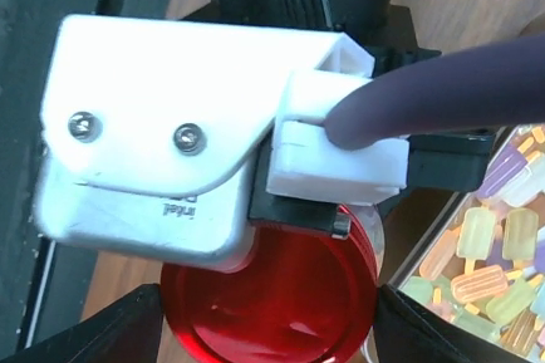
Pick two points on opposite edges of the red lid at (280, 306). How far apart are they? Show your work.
Real size ≈ 6.0 cm
Edges: (165, 315), (375, 300)
Apparent size = √((375 − 165)² + (315 − 300)²) = 211 px
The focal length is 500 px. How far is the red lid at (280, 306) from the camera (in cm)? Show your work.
Depth = focal length × real size ÷ apparent size = 500 × 6.0 ÷ 211 = 14.2 cm
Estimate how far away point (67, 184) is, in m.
0.09
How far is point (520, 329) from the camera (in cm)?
26.9
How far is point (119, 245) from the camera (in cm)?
8.9
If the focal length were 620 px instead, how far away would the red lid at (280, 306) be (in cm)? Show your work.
Depth = focal length × real size ÷ apparent size = 620 × 6.0 ÷ 211 = 17.6 cm
